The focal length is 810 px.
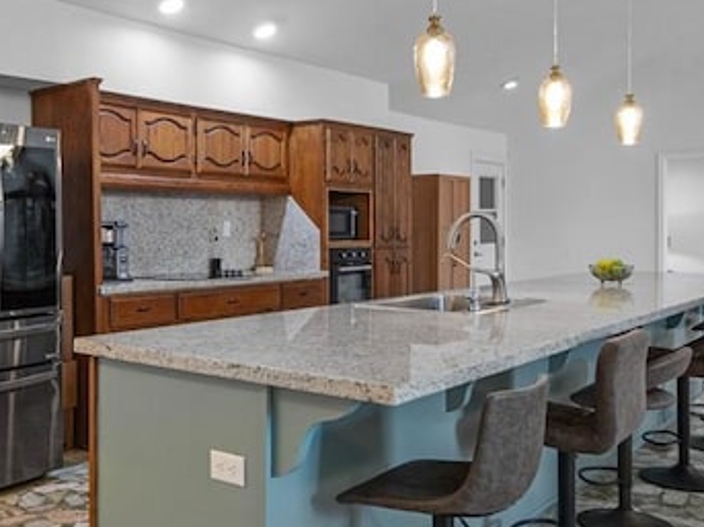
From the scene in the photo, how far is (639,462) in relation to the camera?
4.61 metres

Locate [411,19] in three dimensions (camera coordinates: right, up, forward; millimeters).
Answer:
(432, 1815, 6033)

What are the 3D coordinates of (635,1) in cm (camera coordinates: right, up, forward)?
(239, 225, 714)

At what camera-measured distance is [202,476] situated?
215cm

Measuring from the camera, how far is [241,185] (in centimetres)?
558

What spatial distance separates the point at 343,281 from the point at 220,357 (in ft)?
13.6

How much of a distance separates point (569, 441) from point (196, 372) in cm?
126

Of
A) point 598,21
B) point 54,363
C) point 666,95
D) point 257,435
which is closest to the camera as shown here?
point 257,435

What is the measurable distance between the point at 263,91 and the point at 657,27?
4.23 m

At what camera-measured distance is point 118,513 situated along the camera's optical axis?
236 cm

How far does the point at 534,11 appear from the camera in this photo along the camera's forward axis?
6688 millimetres

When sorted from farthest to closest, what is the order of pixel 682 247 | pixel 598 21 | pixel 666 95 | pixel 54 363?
1. pixel 682 247
2. pixel 666 95
3. pixel 598 21
4. pixel 54 363

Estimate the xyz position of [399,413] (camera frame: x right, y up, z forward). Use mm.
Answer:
(140, -464, 2580)

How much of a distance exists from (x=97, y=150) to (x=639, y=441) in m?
3.50

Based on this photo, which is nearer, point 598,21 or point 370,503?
point 370,503

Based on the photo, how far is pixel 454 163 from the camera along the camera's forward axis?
9227mm

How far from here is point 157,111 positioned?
4.91m

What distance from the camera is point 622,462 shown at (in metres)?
3.47

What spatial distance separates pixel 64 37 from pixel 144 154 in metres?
0.83

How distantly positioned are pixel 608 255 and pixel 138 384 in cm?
850

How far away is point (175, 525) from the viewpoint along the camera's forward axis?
222 centimetres

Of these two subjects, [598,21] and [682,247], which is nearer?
[598,21]

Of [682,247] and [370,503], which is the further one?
[682,247]
